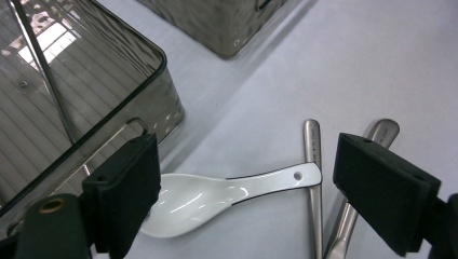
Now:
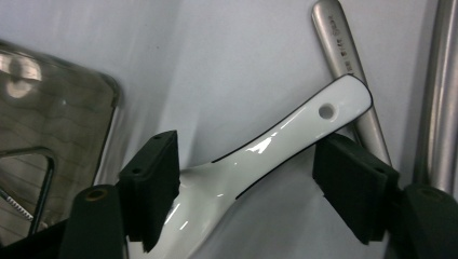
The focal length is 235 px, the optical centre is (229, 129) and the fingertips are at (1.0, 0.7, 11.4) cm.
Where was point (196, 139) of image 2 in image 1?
[218, 163]
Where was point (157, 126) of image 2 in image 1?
[196, 147]
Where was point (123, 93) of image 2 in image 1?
[185, 119]
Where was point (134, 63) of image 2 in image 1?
[199, 106]
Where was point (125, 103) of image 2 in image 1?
[183, 125]
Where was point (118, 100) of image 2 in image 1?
[180, 122]
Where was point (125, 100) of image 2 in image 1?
[184, 124]
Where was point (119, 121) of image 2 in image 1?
[174, 134]
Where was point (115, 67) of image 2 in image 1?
[186, 103]
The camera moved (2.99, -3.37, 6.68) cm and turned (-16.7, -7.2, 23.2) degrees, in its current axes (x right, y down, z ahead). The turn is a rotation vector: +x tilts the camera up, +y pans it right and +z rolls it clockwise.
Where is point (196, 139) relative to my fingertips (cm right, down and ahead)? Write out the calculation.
In image 1: (218, 163)
Lens distortion: small
With the camera's turn undone = (218, 163) rotated by (16.7, 7.2, -23.2) degrees = (248, 91)
Disparity in x = 248 - 196 = 52 px
Pixels from centre = 248 - 229 = 19 px
Depth = (focal length * move right - pixels from centre * move ahead) / disparity = (235 * 2.99 - 19 * 6.68) / 52 = (702.65 - 126.92) / 52 = 575.73 / 52 = 11.1 cm
Right of the camera = (x - centre x) * depth / focal length = (196 - 229) * 11.1 / 235 = -1.6 cm
Down from the camera = (y - centre y) * depth / focal length = (139 - 129) * 11.1 / 235 = 0.5 cm
From the fingertips = (right, down, depth) - fingertips = (-1.6, 0.5, 11.1) - (1.0, 0.7, 11.4) = (-2.6, -0.2, -0.3) cm
Would closing now pinch that exact spot? maybe
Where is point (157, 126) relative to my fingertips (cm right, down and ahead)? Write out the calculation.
In image 1: (196, 147)
Lens distortion: small
With the camera's turn undone = (196, 147) rotated by (16.7, 7.2, -23.2) degrees = (221, 85)
Disparity in x = 221 - 157 = 64 px
Pixels from centre = 221 - 229 = -8 px
Depth = (focal length * move right - pixels from centre * move ahead) / disparity = (235 * 2.99 - (-8) * 6.68) / 64 = (702.65 - (-53.44)) / 64 = 756.09 / 64 = 11.8 cm
Right of the camera = (x - centre x) * depth / focal length = (157 - 229) * 11.8 / 235 = -3.6 cm
Down from the camera = (y - centre y) * depth / focal length = (126 - 129) * 11.8 / 235 = -0.2 cm
From the fingertips = (right, down, depth) - fingertips = (-3.6, -0.2, 11.8) - (1.0, 0.7, 11.4) = (-4.6, -0.9, 0.4) cm
Would closing now pinch that exact spot? maybe
